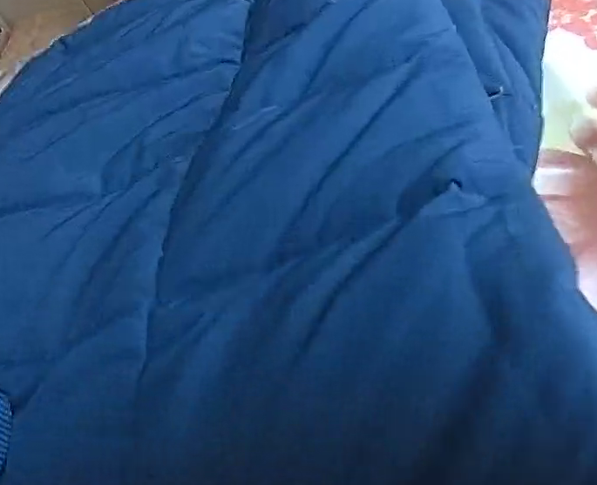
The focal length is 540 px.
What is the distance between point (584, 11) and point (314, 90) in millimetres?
124

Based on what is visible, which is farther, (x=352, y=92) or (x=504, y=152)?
(x=352, y=92)

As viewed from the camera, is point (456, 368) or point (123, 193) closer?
point (456, 368)

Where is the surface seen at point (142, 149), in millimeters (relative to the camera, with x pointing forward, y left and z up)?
(160, 48, 29)

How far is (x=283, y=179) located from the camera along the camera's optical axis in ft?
0.428

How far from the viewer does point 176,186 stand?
0.471ft

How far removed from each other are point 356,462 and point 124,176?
0.111 m

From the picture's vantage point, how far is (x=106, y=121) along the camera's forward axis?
17.3 cm

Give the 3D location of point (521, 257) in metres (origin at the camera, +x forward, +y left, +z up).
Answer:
(0.102, -0.045, -0.003)

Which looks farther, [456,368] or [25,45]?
[25,45]

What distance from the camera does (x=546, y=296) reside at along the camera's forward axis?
0.309 ft

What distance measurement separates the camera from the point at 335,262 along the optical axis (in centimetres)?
11.3

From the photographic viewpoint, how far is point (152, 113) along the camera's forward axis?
0.561 ft

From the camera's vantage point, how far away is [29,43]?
3.526ft

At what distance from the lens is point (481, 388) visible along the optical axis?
8.5cm

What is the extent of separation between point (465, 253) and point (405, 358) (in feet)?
0.087

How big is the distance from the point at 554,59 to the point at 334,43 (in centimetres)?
8.2
